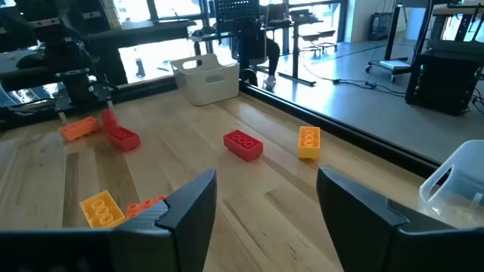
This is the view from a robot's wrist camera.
Prompt: Would panning the wrist camera slightly right bring the yellow-orange block at (x=104, y=216) nearer the image centre?
Response: No

Prompt: Pushing the yellow-orange block at (x=104, y=216) from its left side in the image, would it travel toward the middle or the edge of the photo?
Response: The middle

